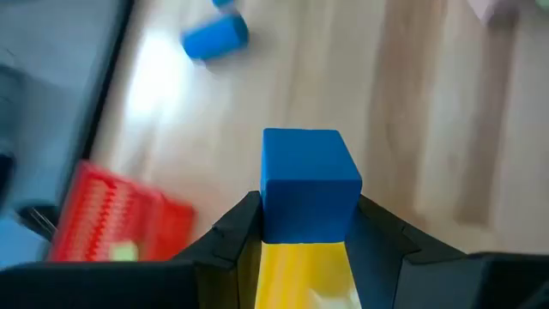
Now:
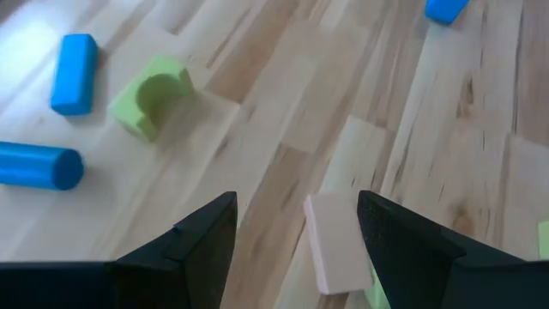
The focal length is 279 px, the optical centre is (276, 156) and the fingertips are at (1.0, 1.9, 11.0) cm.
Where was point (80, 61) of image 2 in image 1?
out of view
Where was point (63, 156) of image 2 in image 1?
[236, 19]
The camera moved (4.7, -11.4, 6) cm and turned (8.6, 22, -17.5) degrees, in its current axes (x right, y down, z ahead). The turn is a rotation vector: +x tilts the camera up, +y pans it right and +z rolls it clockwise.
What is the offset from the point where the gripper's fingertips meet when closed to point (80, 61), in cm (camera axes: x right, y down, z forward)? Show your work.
In image 1: out of view, so can't triangulate
Depth ≈ 23.6 cm
Right of the camera ≈ -16.8 cm
Down from the camera ≈ -8.2 cm
Offset = (right, down, depth) - fingertips = (-16.8, -8.2, 23.6) - (1.0, 1.9, 11.0) = (-17.8, -10.1, 12.6) cm
Between the fingers? no
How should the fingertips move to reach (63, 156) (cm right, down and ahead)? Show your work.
In image 1: (236, 19)
Lens distortion: small
With the camera's turn undone = (236, 19) rotated by (-8.6, -22, 17.5) degrees = (164, 34)
Shift in y = 34 - 156 = -122 px
Pixels from centre = 34 - 156 = -122 px
Depth = (focal length * move down - pixels from centre * move ahead) / shift = (279 * (-11.4) - (-122) * 6) / (-122) = (-3180.6 - (-732)) / (-122) = -2448.6 / (-122) = 20.1 cm
Right of the camera ≈ -15.5 cm
Down from the camera ≈ 0.0 cm
Offset = (right, down, depth) - fingertips = (-15.5, 0.0, 20.1) - (1.0, 1.9, 11.0) = (-16.5, -1.9, 9.1) cm
Between the fingers? no
